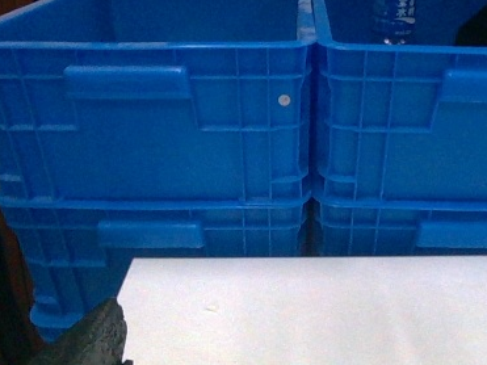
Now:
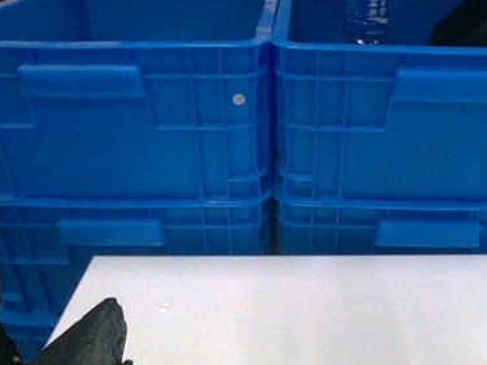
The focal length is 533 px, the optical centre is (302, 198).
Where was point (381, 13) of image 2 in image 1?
[409, 13]
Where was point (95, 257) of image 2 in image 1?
[134, 260]
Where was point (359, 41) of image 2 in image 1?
[386, 41]
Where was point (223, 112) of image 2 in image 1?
[269, 113]
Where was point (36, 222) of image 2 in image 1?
[74, 224]
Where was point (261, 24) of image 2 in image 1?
[302, 24]
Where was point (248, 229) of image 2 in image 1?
[288, 230]
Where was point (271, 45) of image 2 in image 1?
[317, 45]
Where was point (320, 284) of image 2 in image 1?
[364, 285]
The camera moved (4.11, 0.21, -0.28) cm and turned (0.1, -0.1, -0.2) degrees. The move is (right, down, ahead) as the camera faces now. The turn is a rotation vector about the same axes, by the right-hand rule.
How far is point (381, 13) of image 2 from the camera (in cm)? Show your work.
Match in image 1: (409, 13)
Lens distortion: small
Without the rotation = (409, 13) rotated by (-0.1, 0.1, 0.2) degrees = (411, 14)
Disparity in x = 411 - 381 = 30 px
Pixels from centre = 411 - 302 = 109 px
Depth = (focal length * move right - pixels from centre * move ahead) / disparity = (533 * 4.11 - 109 * (-0.28)) / 30 = (2190.63 - (-30.52)) / 30 = 2221.15 / 30 = 74.0 cm
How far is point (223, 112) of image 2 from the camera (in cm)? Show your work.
Match in image 1: (269, 113)
Lens distortion: small
Without the rotation = (269, 113) rotated by (-0.1, 0.1, 0.2) degrees = (270, 114)
Disparity in x = 270 - 223 = 47 px
Pixels from centre = 270 - 302 = -32 px
Depth = (focal length * move right - pixels from centre * move ahead) / disparity = (533 * 4.11 - (-32) * (-0.28)) / 47 = (2190.63 - 8.96) / 47 = 2181.67 / 47 = 46.4 cm
